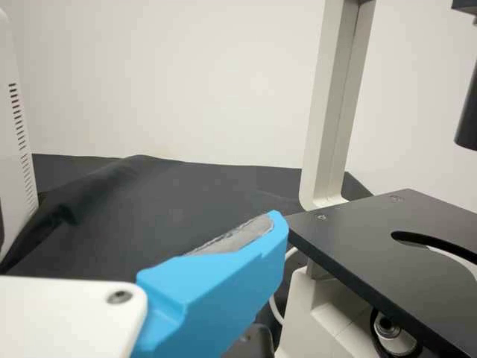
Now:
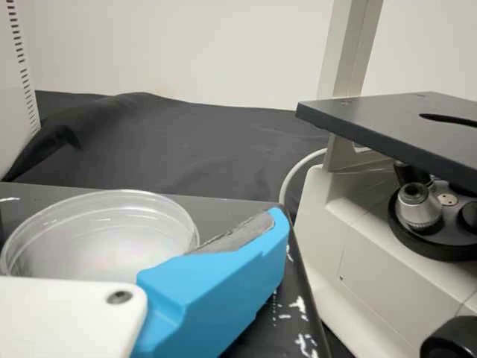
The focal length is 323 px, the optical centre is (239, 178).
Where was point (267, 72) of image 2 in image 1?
[259, 136]
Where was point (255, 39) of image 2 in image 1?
[247, 107]
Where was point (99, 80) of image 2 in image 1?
[99, 146]
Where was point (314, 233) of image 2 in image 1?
[302, 339]
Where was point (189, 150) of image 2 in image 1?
[184, 221]
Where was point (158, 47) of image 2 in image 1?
[155, 115]
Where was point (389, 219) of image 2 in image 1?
[371, 336]
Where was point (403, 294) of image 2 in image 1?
out of view
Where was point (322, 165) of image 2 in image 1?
[305, 271]
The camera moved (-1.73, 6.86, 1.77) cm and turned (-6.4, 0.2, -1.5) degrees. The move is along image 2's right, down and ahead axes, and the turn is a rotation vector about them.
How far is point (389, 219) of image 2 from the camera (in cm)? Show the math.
Same point in image 1: (371, 336)
Lens distortion: small
With the camera's turn undone = (371, 336) rotated by (6.4, -0.2, 1.5) degrees = (360, 296)
Disparity in y = 296 - 219 = 77 px
Pixels from centre = 296 - 178 = 118 px
Depth = (focal length * move down - pixels from centre * move ahead) / disparity = (323 * 6.86 - 118 * 1.77) / 77 = (2215.78 - 208.86) / 77 = 2006.92 / 77 = 26.1 cm
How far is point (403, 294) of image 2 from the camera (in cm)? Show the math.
Same point in image 1: out of view, so can't triangulate
Depth ≈ 24.4 cm
